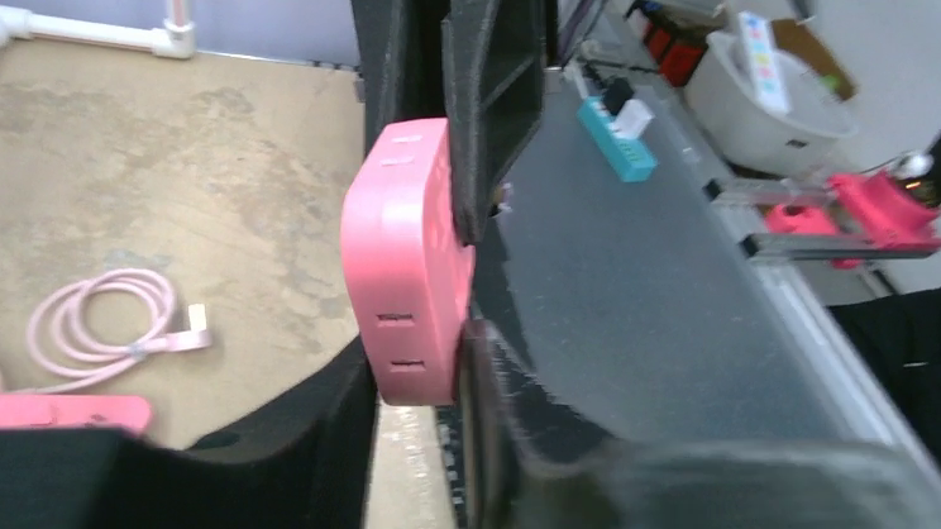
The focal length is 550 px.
How far is the pink slotted block at pixel x=407, y=263 from the end effector fingertips, in m?
Answer: 0.050 m.
